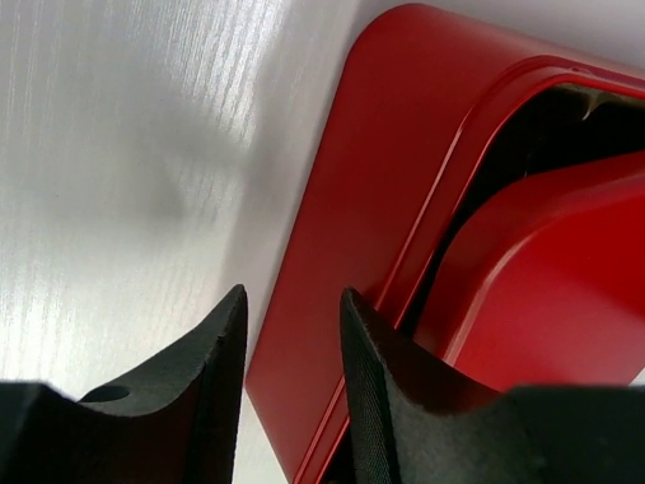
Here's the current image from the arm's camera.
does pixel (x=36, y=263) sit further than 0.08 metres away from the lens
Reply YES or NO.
YES.
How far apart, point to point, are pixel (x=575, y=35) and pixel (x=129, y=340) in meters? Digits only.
0.203
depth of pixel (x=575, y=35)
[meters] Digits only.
0.194
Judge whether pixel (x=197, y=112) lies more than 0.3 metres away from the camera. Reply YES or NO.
NO.
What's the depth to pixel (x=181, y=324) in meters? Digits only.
0.183
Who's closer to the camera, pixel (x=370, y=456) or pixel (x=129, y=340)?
pixel (x=370, y=456)
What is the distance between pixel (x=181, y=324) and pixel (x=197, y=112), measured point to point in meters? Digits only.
0.082
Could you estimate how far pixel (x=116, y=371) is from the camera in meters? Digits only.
0.182
